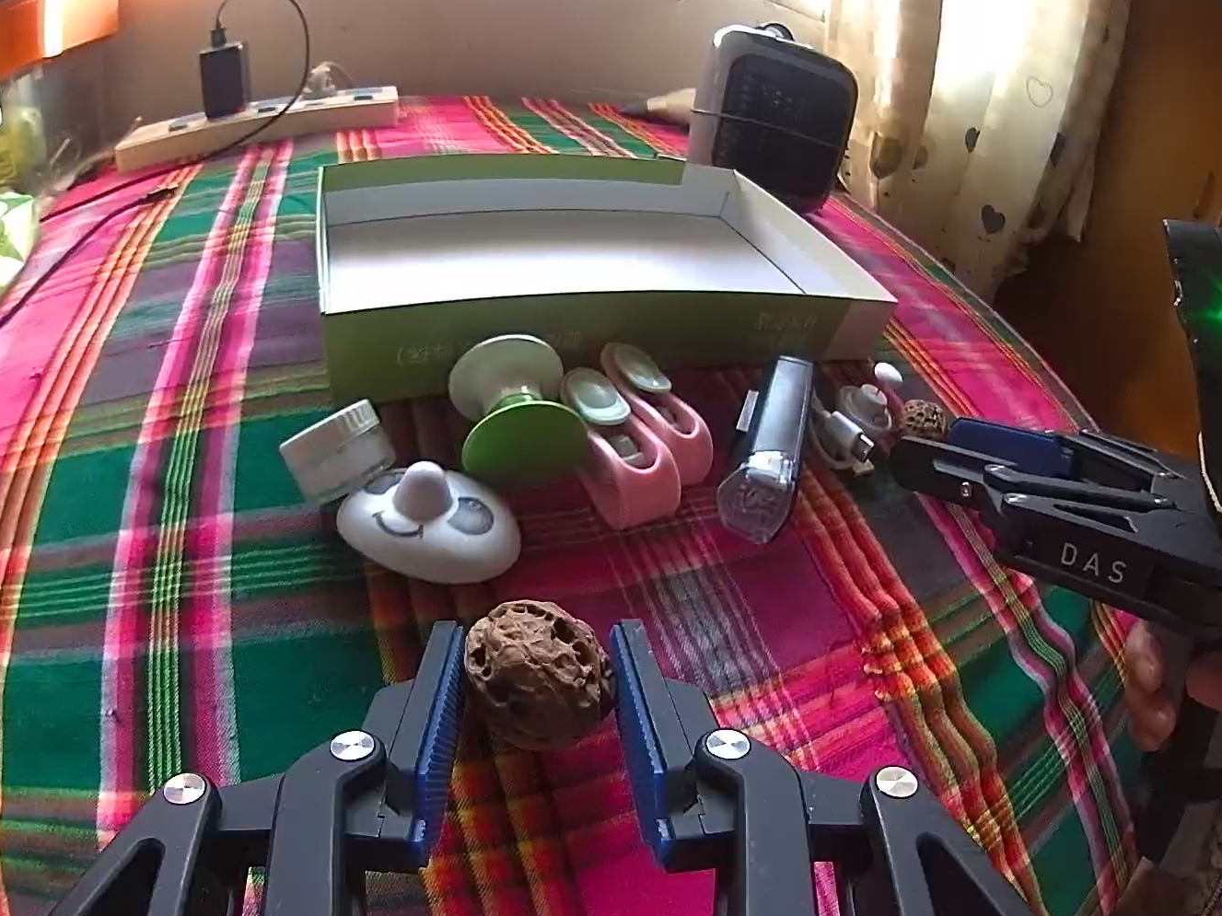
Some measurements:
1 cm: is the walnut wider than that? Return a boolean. True
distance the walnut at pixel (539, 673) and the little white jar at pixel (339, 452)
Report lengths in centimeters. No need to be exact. Roughly 7 cm.
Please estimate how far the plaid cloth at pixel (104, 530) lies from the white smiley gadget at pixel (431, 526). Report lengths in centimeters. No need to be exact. Just about 11 cm.
